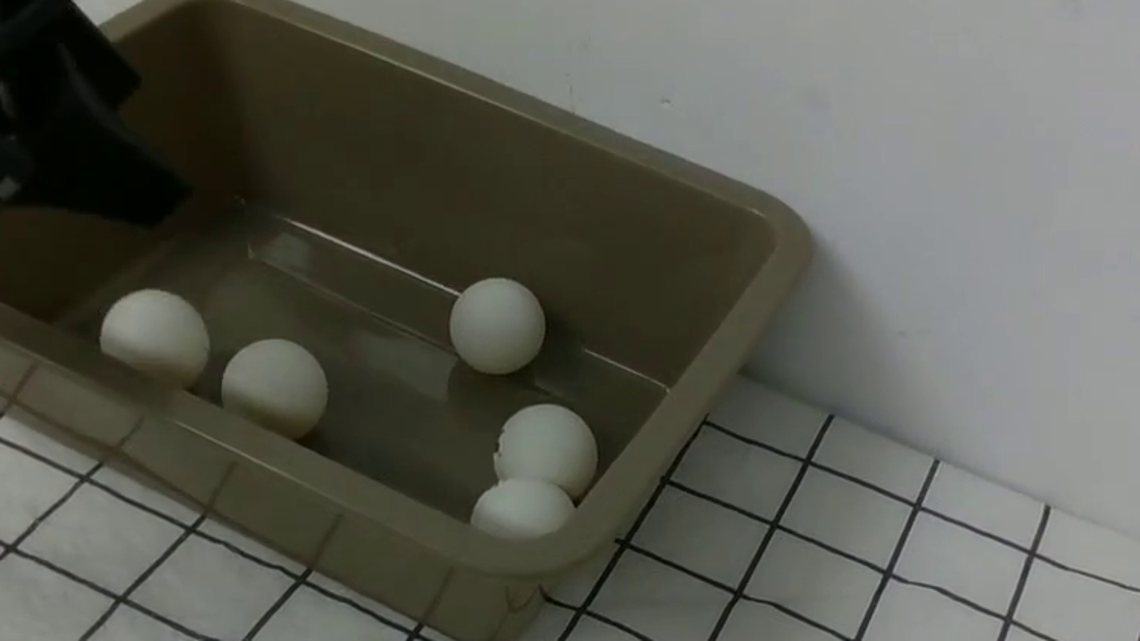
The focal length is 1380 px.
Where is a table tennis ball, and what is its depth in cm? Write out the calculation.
Location: (498, 329)
Edge pixels: (450, 326), (545, 326)
Apparent size = 545 − 450 = 95 px
Actual size ≈ 3.9 cm
Distance from the camera = focal length × actual size / apparent size = 1380 × 3.9 / 95 = 56.7 cm
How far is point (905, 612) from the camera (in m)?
0.53
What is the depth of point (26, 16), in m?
0.37
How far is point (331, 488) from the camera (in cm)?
41.8
